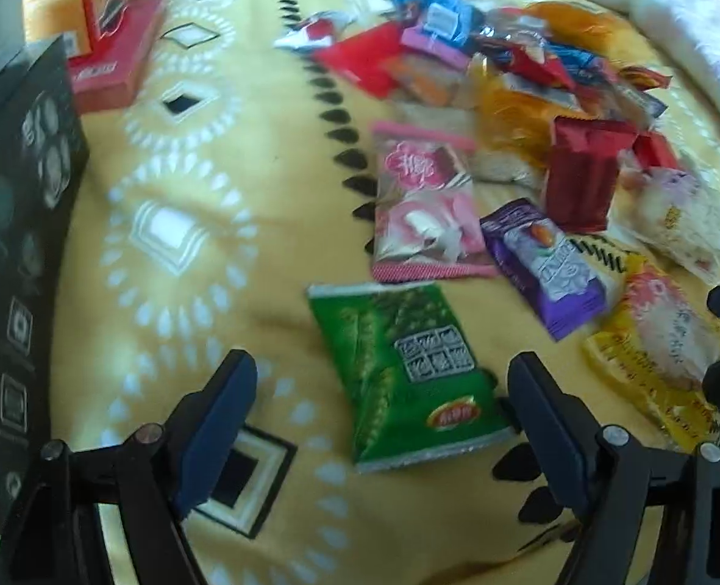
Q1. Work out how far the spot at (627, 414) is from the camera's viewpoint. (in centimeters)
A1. 12.2

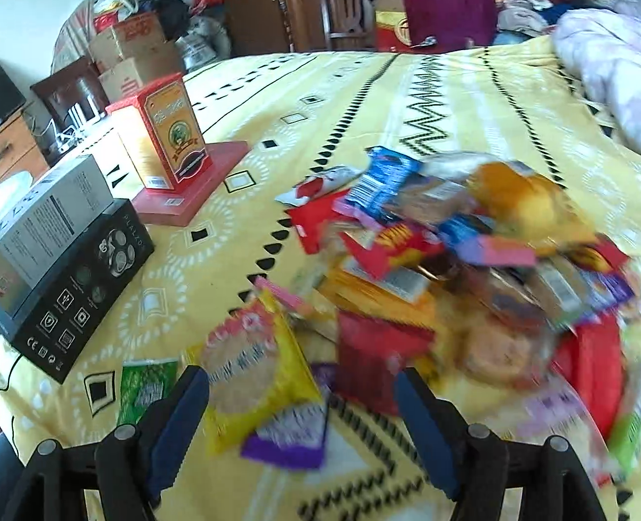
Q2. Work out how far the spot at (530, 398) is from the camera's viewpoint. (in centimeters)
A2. 14.8

